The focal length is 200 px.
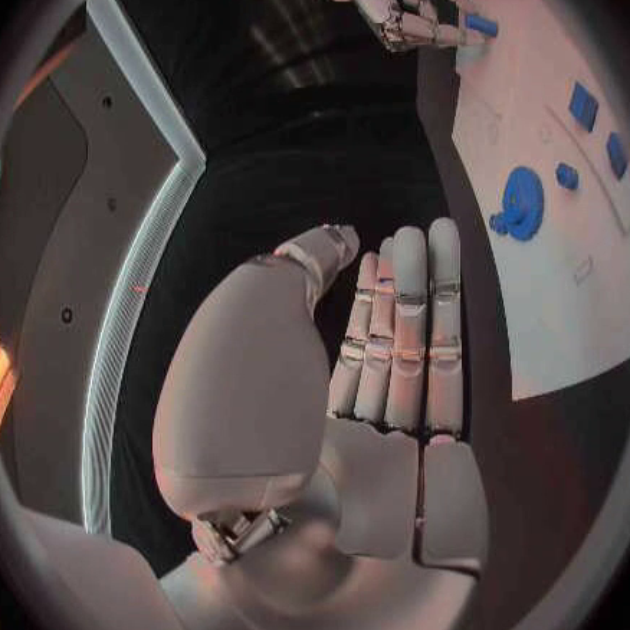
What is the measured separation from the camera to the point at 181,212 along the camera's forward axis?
1194 mm

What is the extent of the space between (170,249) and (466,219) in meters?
1.536

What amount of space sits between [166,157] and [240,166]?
2.278ft

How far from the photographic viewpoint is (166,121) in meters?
1.004

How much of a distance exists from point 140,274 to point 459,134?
5.211 ft

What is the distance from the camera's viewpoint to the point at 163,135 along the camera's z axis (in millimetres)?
1011

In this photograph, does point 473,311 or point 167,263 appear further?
point 167,263

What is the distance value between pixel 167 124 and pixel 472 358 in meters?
2.138

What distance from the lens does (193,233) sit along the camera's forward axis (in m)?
1.046

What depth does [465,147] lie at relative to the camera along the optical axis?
8.80 inches

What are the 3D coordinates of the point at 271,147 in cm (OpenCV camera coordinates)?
(-28.7, -87.3, 106.1)

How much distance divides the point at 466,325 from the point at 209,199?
1.446 metres

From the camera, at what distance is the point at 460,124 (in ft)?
0.714

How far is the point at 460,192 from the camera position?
11.01 inches

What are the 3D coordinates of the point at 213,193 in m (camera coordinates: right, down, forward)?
(-0.697, -0.661, 1.117)

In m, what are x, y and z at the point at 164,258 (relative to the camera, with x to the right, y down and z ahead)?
(-1.048, -0.306, 1.087)

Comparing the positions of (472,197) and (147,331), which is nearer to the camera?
(472,197)

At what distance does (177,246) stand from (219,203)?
0.374 metres

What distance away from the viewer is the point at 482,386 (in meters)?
0.213

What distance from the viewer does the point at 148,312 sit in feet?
3.206

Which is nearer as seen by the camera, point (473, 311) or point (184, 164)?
point (473, 311)
